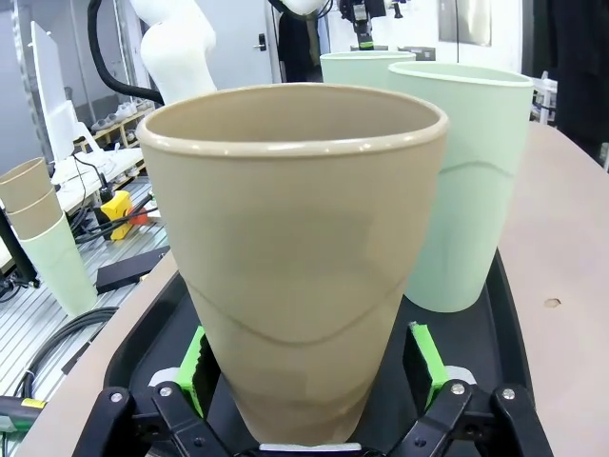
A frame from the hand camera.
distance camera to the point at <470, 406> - 0.086 metres
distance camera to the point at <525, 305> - 0.225 metres
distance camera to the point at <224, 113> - 0.111 metres
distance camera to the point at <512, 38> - 2.915 metres
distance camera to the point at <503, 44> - 2.979 metres
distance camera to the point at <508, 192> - 0.174 metres
